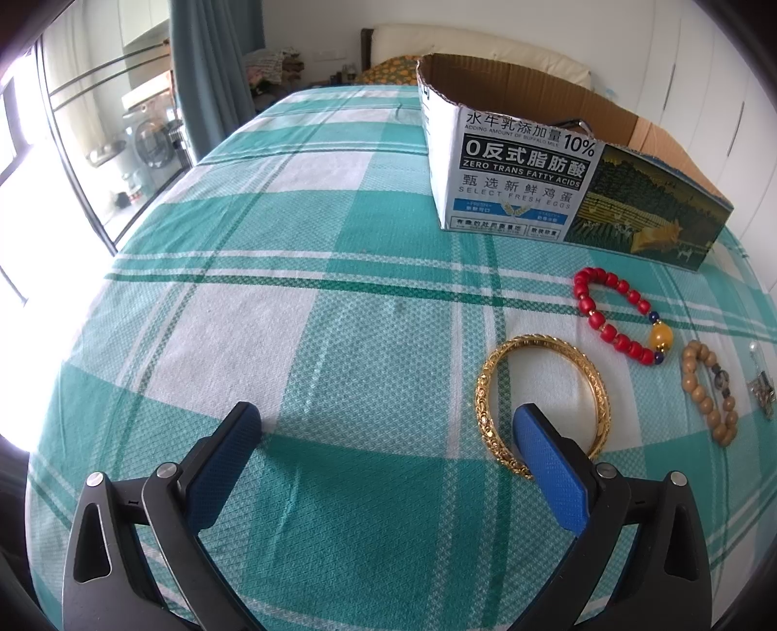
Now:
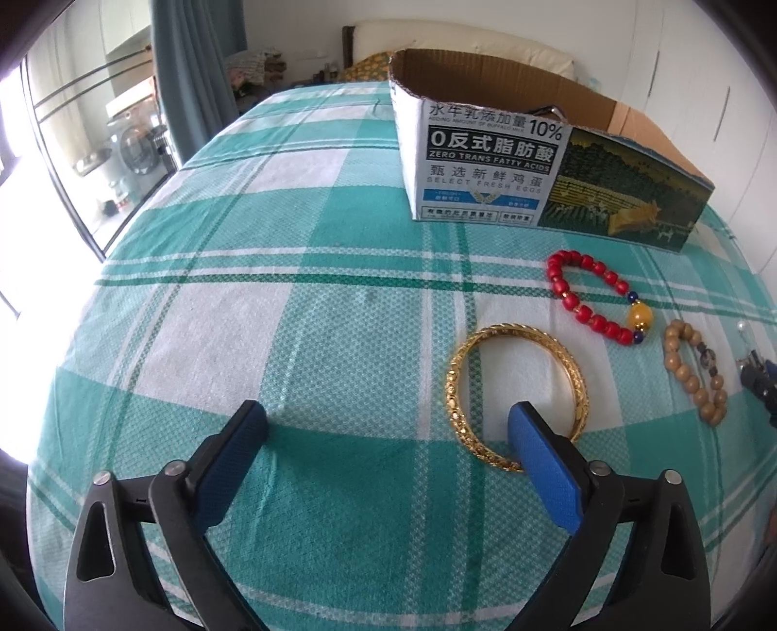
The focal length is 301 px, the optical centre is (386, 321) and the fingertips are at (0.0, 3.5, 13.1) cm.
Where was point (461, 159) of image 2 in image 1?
[494, 171]
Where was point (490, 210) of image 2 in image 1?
[519, 223]
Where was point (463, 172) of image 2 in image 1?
[495, 183]
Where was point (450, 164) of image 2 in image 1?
[483, 175]
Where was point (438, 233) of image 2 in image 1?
[467, 245]
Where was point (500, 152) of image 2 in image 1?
[533, 165]
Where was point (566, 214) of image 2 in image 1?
[593, 230]
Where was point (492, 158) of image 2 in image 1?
[525, 171]
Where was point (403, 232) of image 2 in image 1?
[431, 241]
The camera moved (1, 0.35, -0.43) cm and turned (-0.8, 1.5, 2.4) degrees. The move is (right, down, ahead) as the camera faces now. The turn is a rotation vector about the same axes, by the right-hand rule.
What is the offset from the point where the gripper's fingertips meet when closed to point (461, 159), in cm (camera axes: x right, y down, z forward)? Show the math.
Same point in image 1: (494, 171)
Lens distortion: too large to triangulate
Estimated depth ≈ 14.5 cm
Right of the camera ≈ 4.1 cm
Down from the camera ≈ -8.9 cm
From the fingertips = (right, down, depth) − fingertips = (4.1, -8.9, 14.5) − (0.0, 3.5, 13.1) = (4.1, -12.4, 1.4) cm
Between the fingers? no
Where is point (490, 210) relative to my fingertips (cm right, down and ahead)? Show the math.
Same point in image 1: (519, 223)
Lens distortion: too large to triangulate
Estimated depth ≈ 17.2 cm
Right of the camera ≈ 6.6 cm
Down from the camera ≈ -7.0 cm
From the fingertips = (right, down, depth) − fingertips = (6.6, -7.0, 17.2) − (0.0, 3.5, 13.1) = (6.6, -10.5, 4.1) cm
Between the fingers? no
